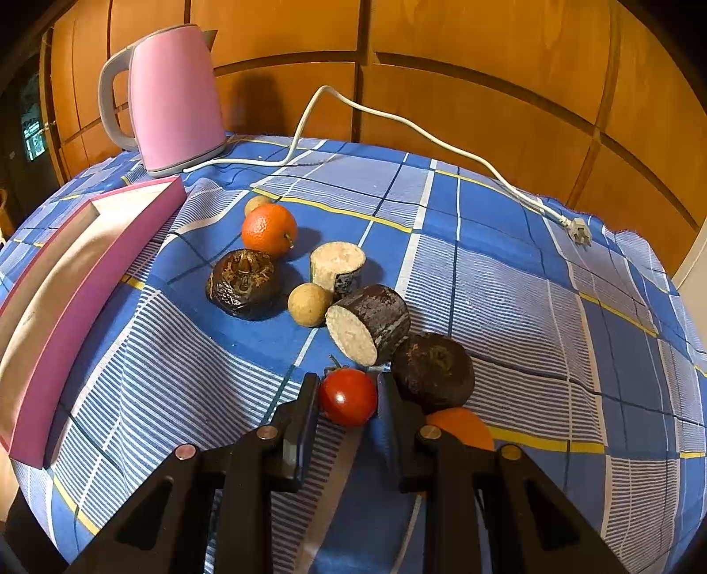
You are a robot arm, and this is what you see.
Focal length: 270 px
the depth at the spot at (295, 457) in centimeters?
7 cm

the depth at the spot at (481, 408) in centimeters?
13 cm

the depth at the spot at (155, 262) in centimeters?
15 cm

